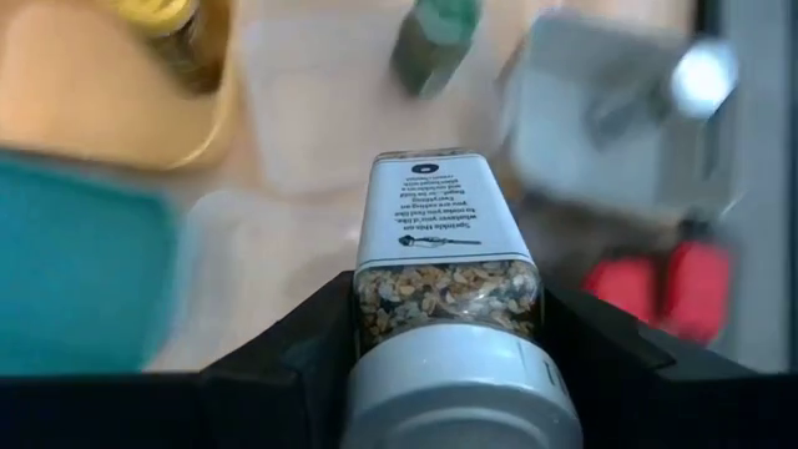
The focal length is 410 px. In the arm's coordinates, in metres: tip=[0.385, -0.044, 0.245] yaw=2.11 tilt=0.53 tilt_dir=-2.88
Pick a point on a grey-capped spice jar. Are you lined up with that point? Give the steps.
Grey-capped spice jar: pixel (445, 255)
Where the gripper would land: (436, 293)
Error right in the picture: about -0.002 m
Error up in the picture: about 0.008 m
Picture right, in the arm's axes = (cos(yaw), sin(yaw)) = (cos(2.11), sin(2.11)) = (-0.513, 0.858)
Picture up, in the arm's axes = (-sin(yaw), cos(yaw)) = (-0.858, -0.513)
Move = error right * picture right + error up * picture up = -0.002 * (-0.513, 0.858) + 0.008 * (-0.858, -0.513) = (-0.006, -0.006) m
Target = tip + move = (0.385, -0.044) + (-0.006, -0.006) = (0.379, -0.050) m
Distance to move = sqrt((-0.006)^2 + (-0.006)^2) = 0.008 m
Lined up (within 0.02 m)? 0.008 < 0.02, so yes
